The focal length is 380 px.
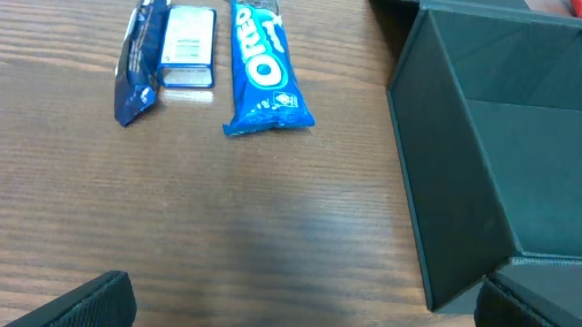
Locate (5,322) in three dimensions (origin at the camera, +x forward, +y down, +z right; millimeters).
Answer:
(183, 77, -137)

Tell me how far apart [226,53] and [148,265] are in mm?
188

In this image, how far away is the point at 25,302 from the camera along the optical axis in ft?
0.620

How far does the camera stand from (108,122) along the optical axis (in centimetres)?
26.1

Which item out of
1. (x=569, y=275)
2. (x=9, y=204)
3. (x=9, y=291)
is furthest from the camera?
(x=9, y=204)

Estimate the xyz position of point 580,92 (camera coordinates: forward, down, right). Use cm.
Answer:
(29.4, -5.8, 23.6)

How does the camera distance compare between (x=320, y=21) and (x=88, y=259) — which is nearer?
(x=88, y=259)

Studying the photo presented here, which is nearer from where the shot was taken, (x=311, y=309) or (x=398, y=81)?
(x=311, y=309)

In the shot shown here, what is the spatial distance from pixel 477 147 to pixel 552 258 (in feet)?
0.187

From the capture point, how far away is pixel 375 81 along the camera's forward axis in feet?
1.045

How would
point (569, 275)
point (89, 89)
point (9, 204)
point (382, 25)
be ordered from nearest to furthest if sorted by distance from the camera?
point (569, 275), point (9, 204), point (89, 89), point (382, 25)

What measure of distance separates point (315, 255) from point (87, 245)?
127 mm

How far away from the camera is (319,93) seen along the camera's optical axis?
0.988 ft

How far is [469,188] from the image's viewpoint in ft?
0.589

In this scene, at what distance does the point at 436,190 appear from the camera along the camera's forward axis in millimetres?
213

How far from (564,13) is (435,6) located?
30.4cm

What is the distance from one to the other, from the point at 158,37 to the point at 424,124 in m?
0.205

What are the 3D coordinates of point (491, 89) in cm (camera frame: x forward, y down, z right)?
(29.9, -6.1, 16.4)

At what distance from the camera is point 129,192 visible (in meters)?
0.231

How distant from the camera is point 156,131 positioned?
0.856 feet

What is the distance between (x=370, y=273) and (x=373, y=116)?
0.128 m

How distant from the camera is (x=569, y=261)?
0.144m

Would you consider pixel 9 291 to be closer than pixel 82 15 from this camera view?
Yes
